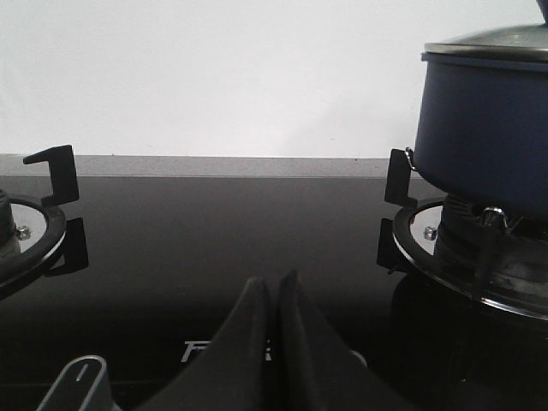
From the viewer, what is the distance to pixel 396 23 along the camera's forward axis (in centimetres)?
51.0

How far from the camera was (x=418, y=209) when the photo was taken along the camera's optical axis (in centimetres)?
38.0

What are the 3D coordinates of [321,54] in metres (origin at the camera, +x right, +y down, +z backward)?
(0.058, -0.164, -0.519)

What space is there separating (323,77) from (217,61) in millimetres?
132

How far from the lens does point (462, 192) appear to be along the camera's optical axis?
262mm

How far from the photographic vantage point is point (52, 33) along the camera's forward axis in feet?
1.629

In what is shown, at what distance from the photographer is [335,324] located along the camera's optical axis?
25.4 cm

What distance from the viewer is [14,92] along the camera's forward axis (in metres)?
0.520

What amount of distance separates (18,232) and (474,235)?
0.336 m

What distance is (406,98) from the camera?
0.543 metres

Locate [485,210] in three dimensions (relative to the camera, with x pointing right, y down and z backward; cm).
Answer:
(12.7, 1.3, -25.6)

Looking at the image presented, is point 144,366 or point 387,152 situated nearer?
point 144,366

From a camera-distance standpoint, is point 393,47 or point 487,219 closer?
point 487,219

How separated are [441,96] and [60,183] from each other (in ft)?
1.043

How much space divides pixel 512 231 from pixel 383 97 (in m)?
0.313

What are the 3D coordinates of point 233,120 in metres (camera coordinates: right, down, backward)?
(-0.053, -0.088, -0.545)

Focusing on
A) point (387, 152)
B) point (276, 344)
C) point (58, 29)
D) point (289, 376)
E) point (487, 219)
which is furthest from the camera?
point (387, 152)

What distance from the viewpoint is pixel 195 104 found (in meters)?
0.534

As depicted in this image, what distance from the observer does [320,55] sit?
519 mm

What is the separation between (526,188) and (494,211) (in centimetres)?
2.2

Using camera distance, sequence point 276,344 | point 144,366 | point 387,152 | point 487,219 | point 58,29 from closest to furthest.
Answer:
point 276,344 < point 144,366 < point 487,219 < point 58,29 < point 387,152

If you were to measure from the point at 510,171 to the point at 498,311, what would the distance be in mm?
89

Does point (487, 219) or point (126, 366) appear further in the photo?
point (487, 219)
